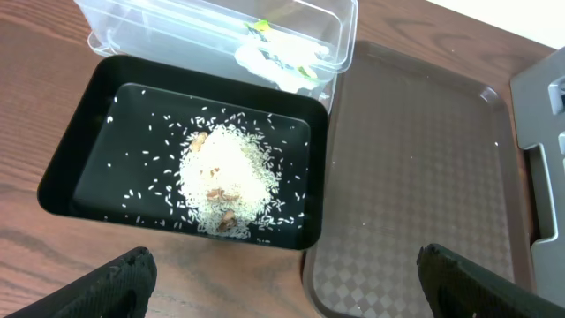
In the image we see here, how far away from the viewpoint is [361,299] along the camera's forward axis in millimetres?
321

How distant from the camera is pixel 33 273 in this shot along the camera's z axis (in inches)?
10.47

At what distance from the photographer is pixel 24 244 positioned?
273 millimetres

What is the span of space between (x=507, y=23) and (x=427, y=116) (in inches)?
13.15

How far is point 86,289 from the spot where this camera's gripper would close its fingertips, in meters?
0.054

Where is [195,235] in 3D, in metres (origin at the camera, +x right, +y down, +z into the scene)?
(-0.095, 0.080, 0.303)

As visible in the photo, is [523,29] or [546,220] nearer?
[546,220]

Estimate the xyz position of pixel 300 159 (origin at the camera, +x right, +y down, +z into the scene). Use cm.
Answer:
(2.0, 0.0, 37.0)

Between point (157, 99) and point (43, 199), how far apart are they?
0.529ft

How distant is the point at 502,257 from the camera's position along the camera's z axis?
38.2 centimetres

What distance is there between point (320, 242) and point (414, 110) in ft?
0.855

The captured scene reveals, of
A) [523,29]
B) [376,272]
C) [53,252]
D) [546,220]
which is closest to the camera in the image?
[53,252]

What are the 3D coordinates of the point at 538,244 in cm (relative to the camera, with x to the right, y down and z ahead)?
(34.8, 11.6, 39.0)

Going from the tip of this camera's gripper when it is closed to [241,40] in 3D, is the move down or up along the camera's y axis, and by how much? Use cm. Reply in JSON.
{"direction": "up", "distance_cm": 16.4}

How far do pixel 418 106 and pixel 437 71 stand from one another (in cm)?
8.9

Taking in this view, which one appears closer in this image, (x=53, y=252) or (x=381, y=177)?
(x=53, y=252)

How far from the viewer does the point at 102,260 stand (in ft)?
0.926

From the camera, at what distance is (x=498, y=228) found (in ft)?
1.304

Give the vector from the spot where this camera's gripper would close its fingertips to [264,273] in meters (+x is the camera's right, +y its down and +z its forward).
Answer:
(-0.021, 0.090, 0.216)

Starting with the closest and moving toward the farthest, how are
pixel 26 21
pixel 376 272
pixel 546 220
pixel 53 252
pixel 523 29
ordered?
pixel 53 252
pixel 376 272
pixel 26 21
pixel 546 220
pixel 523 29

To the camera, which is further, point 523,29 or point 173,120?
point 523,29

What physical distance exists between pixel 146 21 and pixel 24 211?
23.3 cm

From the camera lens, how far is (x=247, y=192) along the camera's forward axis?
0.334 m

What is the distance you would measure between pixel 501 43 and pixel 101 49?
0.705 metres

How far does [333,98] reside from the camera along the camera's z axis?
1.352 feet

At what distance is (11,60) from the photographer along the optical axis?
0.339m

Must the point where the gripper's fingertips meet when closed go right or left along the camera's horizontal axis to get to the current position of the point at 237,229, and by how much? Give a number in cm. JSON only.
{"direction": "left", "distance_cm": 5.1}
